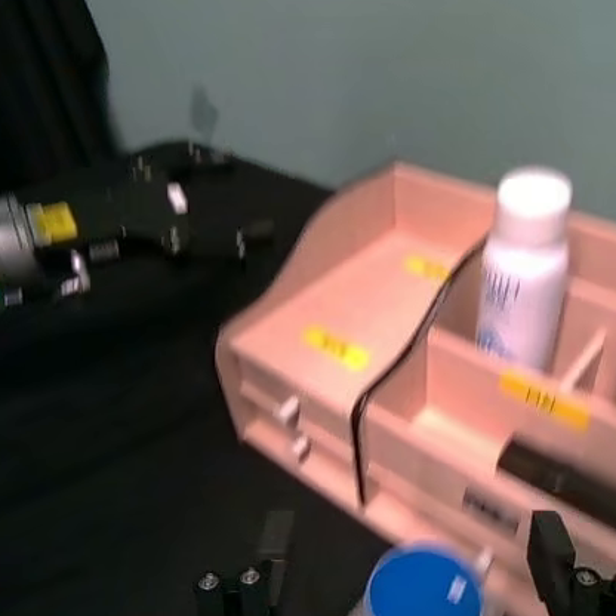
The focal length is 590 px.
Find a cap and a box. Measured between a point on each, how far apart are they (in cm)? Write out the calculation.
Cap: pixel (535, 193), depth ≈ 27.2 cm
Box: pixel (357, 381), depth ≈ 33.5 cm
Difference across the image ≈ 12.6 cm
Depth difference = 33.5 − 27.2 = 6.3 cm
Total distance = √(difference across the image² + depth difference²) = √(12.6² + 6.3²) = 14.1 cm
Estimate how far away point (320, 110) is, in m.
0.676
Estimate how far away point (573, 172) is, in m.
0.517
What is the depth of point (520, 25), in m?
0.479
